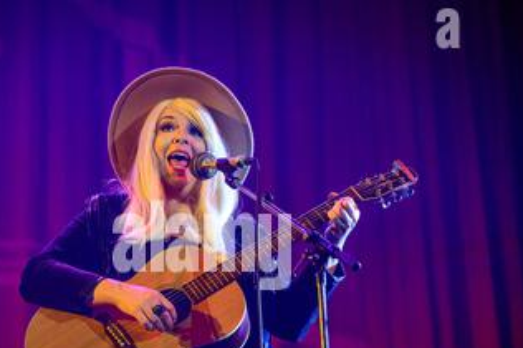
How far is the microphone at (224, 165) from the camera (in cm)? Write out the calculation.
Edge pixels: (190, 163), (249, 168)
Real size parallel to the image plane ≈ 18.3 cm
Size in the image = √((249 - 190)² + (168 - 163)²) = 59 px
Focal length ≈ 780 px
Distance = focal length × real size / size in the image = 780 × 18.3 / 59 = 241.9 cm
